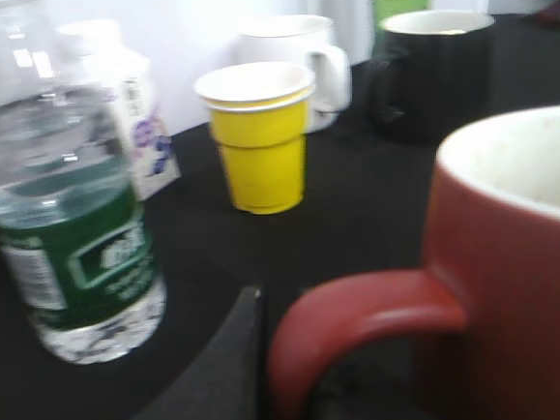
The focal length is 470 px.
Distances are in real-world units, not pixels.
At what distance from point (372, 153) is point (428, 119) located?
0.050 m

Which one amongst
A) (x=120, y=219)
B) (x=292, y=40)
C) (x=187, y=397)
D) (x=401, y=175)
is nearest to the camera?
(x=187, y=397)

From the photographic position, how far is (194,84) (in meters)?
0.459

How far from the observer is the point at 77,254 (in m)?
0.186

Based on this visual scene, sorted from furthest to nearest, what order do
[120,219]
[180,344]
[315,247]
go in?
[315,247] > [180,344] > [120,219]

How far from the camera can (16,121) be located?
0.537 feet

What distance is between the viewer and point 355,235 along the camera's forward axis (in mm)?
283

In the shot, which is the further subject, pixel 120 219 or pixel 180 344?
pixel 180 344

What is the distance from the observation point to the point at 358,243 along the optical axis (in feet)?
0.906

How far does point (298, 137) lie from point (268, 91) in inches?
1.76

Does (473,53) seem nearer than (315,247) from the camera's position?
No

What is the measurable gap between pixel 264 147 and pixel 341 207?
6.6cm

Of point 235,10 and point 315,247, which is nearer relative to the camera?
point 315,247

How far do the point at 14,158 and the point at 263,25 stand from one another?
35.9 cm

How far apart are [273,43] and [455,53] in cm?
14.3

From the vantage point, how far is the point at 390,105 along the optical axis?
0.378 metres

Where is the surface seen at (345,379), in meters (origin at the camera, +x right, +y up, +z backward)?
(0.010, -0.026, -0.074)

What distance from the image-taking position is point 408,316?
3.02 inches

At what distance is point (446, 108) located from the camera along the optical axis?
367 mm

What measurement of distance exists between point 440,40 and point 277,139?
15.7cm

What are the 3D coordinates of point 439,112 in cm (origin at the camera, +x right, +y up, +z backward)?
(12.3, 7.5, -36.8)

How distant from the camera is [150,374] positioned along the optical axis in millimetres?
209

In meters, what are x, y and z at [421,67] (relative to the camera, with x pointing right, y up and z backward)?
(0.106, 0.107, -0.358)
